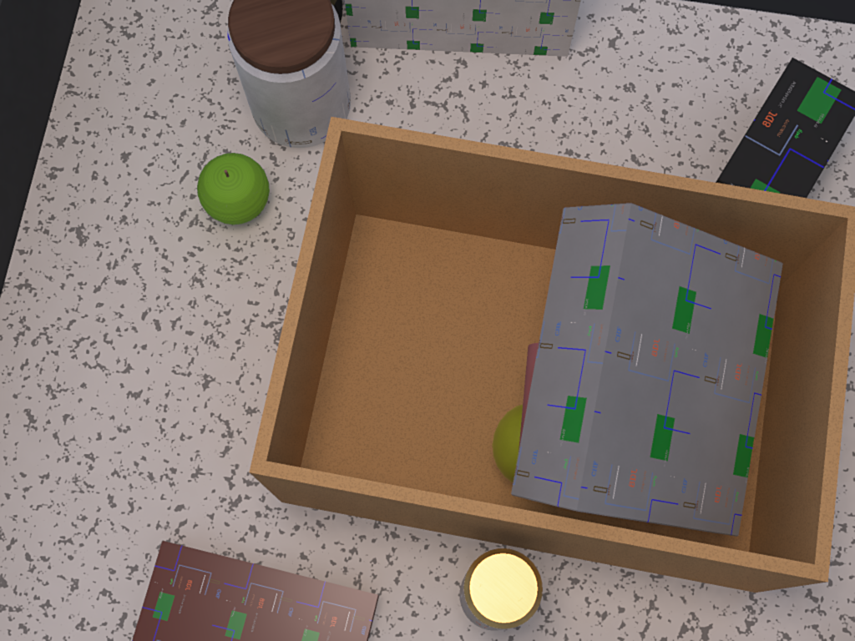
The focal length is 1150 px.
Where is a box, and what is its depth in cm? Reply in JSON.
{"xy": [792, 133], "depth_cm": 92.5}
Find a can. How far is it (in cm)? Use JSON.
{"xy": [501, 590], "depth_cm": 76.8}
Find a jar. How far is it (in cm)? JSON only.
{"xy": [290, 67], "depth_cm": 86.3}
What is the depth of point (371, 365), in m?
0.944
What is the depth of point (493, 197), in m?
0.886
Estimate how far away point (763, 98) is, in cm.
101.1
